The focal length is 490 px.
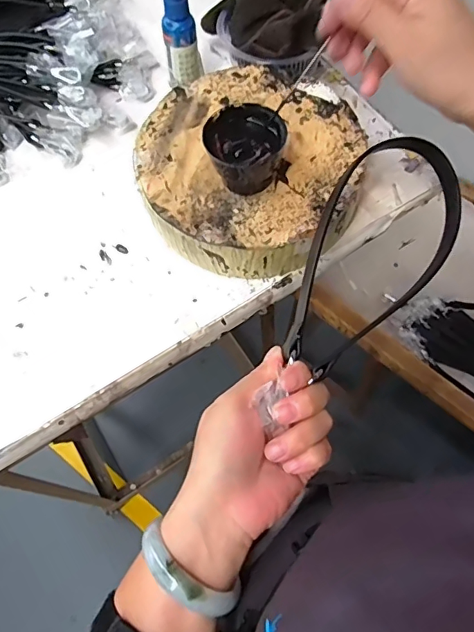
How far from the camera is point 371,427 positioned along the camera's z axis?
1336mm

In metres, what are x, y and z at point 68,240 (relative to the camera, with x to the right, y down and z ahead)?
(-0.156, -0.070, 0.454)

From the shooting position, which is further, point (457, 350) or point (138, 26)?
point (457, 350)

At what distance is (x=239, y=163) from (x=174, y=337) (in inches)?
5.99

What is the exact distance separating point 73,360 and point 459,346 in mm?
680

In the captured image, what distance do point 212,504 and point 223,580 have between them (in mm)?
42

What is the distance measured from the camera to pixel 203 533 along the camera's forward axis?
272mm

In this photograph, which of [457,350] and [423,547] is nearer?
[423,547]

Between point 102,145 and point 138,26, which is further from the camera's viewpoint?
point 138,26

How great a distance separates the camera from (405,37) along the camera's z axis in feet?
0.914

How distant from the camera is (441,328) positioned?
85.3 centimetres

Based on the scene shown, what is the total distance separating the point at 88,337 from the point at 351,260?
63.1 cm

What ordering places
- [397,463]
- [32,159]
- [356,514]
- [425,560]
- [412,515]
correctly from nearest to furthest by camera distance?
[425,560] < [412,515] < [356,514] < [32,159] < [397,463]

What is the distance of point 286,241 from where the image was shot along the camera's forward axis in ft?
1.259

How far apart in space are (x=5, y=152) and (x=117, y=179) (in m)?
0.121

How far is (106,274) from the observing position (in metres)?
0.442

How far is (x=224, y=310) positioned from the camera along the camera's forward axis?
42.2 cm

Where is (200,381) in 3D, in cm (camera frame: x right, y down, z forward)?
(-10.6, 18.9, 142.8)

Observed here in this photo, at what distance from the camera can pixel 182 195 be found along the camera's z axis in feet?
1.329

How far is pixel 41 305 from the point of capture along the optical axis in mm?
432

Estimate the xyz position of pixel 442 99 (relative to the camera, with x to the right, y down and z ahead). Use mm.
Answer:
(124, -131, 288)

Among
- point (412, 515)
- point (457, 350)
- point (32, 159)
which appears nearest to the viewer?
point (412, 515)

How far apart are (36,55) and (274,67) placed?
236 mm
